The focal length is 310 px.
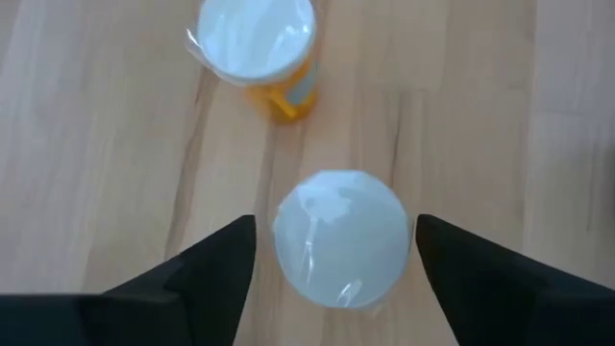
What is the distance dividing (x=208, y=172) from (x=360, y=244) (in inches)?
4.38

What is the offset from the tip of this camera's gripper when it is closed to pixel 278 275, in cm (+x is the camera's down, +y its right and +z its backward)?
(3.4, -2.7, -5.7)

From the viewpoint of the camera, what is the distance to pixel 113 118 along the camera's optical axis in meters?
0.189

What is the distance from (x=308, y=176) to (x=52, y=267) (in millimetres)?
159

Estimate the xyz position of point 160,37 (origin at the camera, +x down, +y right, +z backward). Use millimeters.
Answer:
(-87, -94, -194)

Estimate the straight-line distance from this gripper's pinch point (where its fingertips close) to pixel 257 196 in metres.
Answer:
0.075

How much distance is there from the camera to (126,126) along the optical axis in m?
0.187

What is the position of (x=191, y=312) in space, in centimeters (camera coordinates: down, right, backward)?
(2.8, -2.4, -6.2)

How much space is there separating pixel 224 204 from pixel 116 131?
83 mm

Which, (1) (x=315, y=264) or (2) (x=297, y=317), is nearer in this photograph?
(1) (x=315, y=264)

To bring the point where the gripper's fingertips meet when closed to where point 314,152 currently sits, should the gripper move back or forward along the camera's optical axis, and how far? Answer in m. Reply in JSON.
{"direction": "forward", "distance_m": 0.064}

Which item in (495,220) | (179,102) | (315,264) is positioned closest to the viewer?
(315,264)

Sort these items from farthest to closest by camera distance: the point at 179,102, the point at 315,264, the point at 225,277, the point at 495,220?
the point at 179,102
the point at 495,220
the point at 315,264
the point at 225,277

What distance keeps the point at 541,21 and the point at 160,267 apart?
8.63 inches

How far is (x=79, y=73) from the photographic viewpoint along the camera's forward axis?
0.196 metres

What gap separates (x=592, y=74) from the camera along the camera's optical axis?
0.540 feet

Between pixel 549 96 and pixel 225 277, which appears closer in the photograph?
pixel 225 277

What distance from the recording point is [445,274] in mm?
89

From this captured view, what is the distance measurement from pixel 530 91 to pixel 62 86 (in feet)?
0.913

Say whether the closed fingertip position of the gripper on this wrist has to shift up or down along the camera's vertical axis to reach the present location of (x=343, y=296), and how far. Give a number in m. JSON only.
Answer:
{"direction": "down", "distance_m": 0.019}

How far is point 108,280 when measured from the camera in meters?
0.175

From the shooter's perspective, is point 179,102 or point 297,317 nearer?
point 297,317

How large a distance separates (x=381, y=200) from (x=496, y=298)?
0.043 m

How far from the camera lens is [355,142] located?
6.77 inches

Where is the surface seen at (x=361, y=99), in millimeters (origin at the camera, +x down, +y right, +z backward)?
(-43, 29, -175)

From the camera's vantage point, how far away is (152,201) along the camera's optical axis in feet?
0.588

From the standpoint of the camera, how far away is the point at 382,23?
0.180 meters
